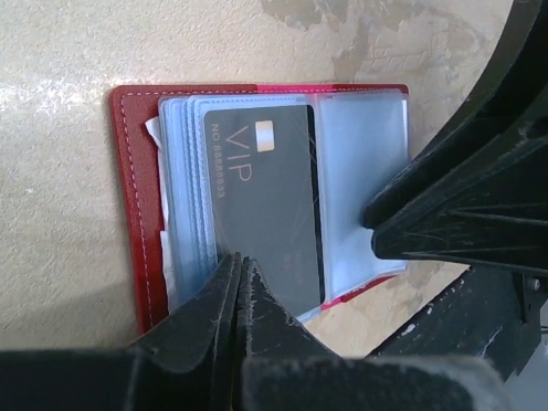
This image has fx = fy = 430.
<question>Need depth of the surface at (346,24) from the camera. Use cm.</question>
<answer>20.8 cm from the camera.</answer>
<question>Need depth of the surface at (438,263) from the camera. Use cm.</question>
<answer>28.5 cm from the camera.</answer>
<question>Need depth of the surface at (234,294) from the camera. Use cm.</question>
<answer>10.8 cm from the camera.</answer>
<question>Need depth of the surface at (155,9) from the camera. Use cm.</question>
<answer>14.1 cm from the camera.</answer>
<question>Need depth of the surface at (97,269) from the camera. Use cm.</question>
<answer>13.3 cm from the camera.</answer>
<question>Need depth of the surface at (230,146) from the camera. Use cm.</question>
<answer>14.8 cm from the camera.</answer>
